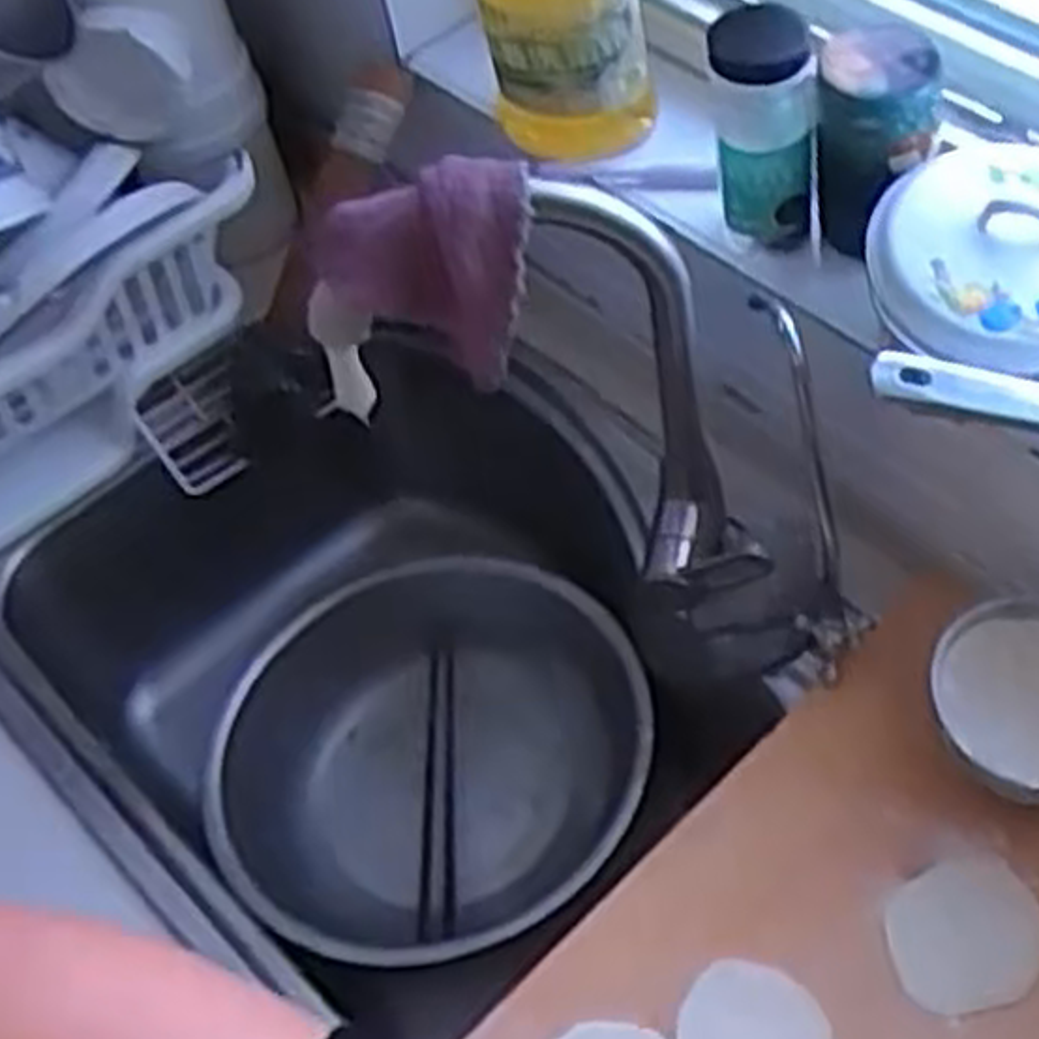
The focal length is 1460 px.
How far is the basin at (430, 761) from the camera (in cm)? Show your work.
Endpoints: (208, 761), (653, 761)
True size ≈ 33.3 cm
Apparent size = 653 - 208 = 445 px
Distance = focal length · true size / apparent size = 1460 · 33.3 / 445 = 109.3 cm
